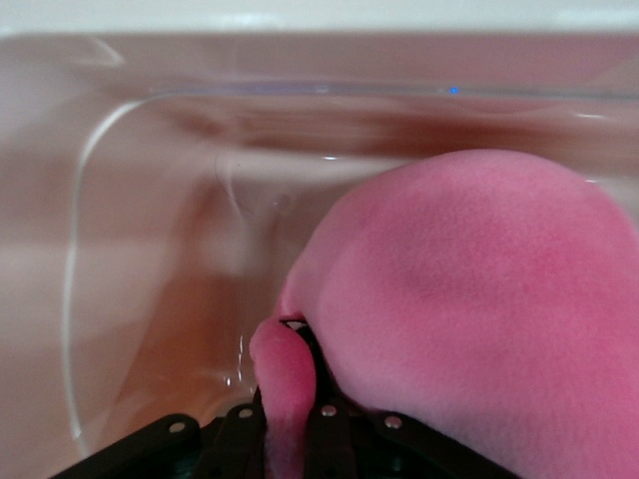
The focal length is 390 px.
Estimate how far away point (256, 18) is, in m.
0.127
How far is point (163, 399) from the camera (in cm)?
20.6
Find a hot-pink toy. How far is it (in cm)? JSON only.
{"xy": [464, 289], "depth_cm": 11.9}
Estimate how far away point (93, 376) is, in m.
0.175
